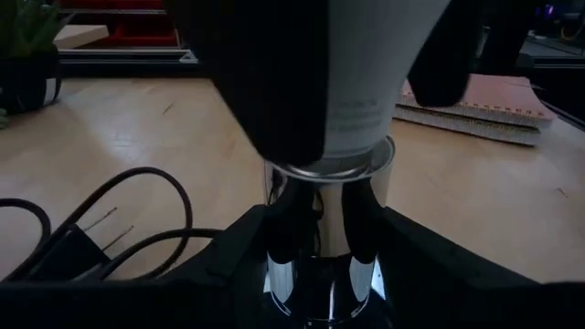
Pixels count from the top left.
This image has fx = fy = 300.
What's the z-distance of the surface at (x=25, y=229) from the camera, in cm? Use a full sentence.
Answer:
From the viewpoint of this photo, the surface at (x=25, y=229) is 17.3 cm away.
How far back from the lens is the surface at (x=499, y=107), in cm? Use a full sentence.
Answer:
Seen from the camera, the surface at (x=499, y=107) lies at a depth of 26.9 cm.
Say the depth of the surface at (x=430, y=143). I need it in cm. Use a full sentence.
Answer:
Relative to the camera, the surface at (x=430, y=143) sits at a depth of 27.1 cm.
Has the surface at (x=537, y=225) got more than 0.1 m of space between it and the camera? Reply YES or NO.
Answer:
YES
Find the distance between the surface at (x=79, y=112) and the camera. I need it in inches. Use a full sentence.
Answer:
In this image, the depth of the surface at (x=79, y=112) is roughly 12.7 in.
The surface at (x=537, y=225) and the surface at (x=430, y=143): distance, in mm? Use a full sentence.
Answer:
The vector from the surface at (x=537, y=225) to the surface at (x=430, y=143) has a length of 109 mm.
